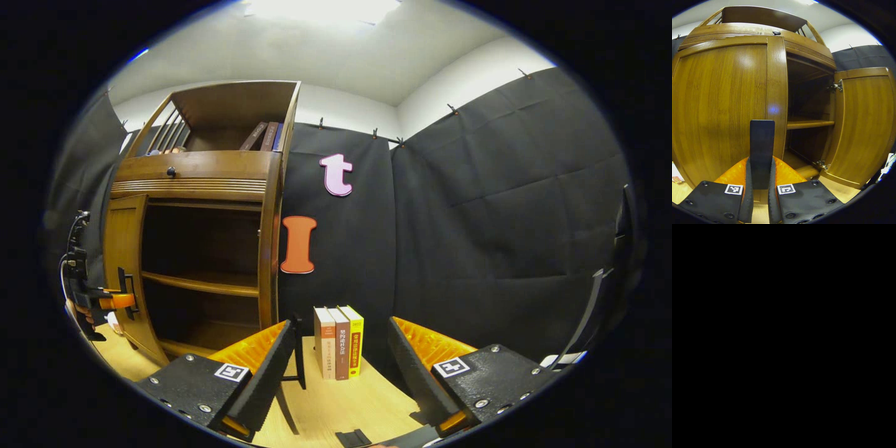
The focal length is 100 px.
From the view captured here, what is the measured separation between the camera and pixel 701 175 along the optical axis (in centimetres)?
13.5

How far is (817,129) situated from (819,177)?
30.8 cm

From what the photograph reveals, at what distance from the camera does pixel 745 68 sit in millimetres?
170

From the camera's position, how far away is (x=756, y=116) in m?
0.180

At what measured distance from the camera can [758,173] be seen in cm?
11.1

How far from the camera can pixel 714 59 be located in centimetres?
14.1

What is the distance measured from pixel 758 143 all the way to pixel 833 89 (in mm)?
363

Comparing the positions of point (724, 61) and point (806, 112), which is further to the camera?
point (806, 112)

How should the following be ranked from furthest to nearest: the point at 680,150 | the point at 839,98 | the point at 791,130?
the point at 791,130 → the point at 839,98 → the point at 680,150

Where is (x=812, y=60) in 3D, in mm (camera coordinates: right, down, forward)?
(111, -198, 290)

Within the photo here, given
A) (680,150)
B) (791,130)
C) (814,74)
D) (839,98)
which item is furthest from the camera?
(791,130)

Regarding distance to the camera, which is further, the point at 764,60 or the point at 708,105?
the point at 764,60

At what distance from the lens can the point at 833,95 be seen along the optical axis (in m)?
0.360

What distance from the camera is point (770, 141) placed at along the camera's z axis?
0.122m

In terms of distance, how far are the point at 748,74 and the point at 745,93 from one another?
0.146ft

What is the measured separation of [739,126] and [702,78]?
136 mm

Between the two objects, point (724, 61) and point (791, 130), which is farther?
point (791, 130)

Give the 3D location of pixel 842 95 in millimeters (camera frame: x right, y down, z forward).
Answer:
(221, -66, 319)

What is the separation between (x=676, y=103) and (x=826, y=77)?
1.689 ft

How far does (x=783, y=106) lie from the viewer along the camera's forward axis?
173 mm

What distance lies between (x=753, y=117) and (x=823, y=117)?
1.070 ft

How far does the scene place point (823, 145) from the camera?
1.298ft

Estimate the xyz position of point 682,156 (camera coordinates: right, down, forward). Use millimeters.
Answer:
(-230, 126, 117)
